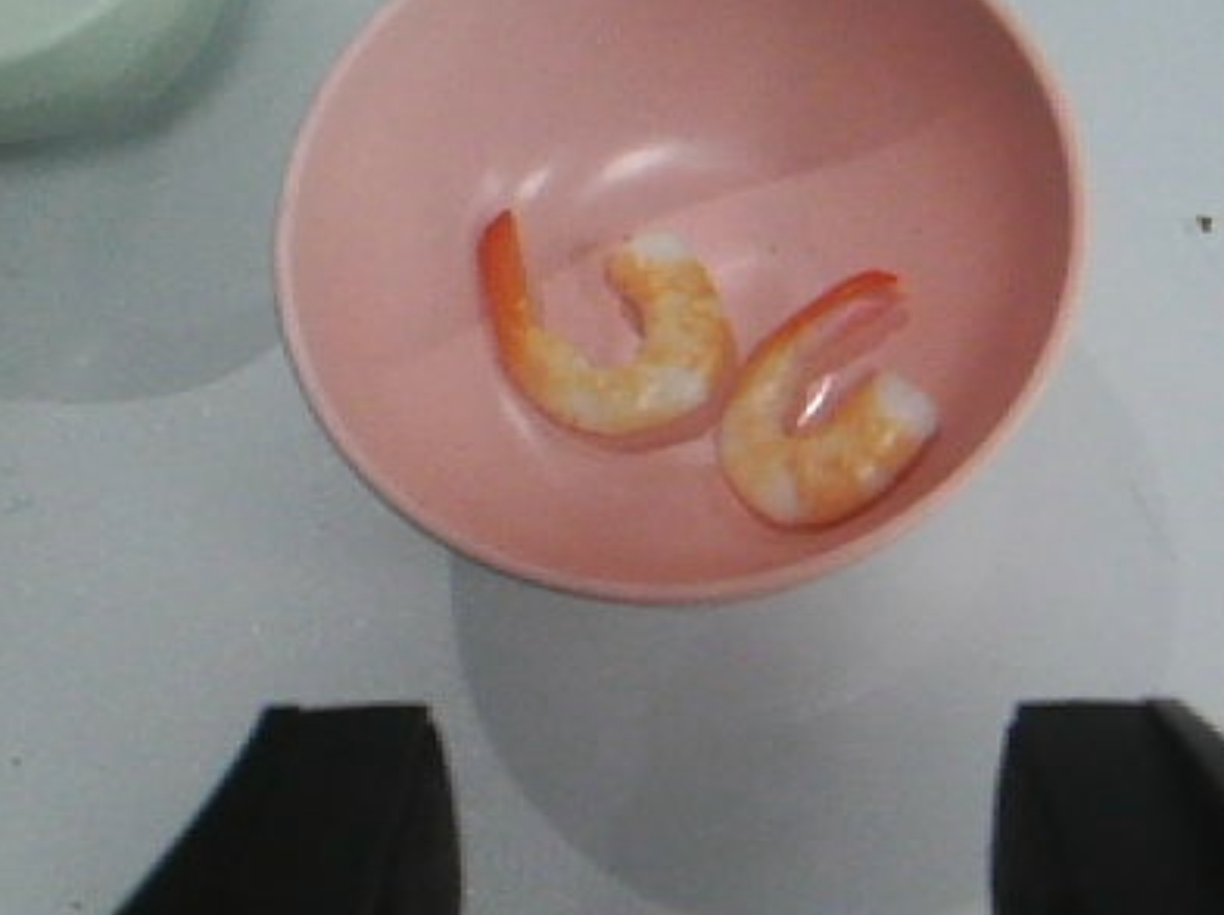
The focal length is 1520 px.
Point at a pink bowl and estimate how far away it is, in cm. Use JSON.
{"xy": [736, 66], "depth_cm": 30.7}
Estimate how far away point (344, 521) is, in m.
0.304
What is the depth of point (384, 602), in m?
0.297
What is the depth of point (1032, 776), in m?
0.098
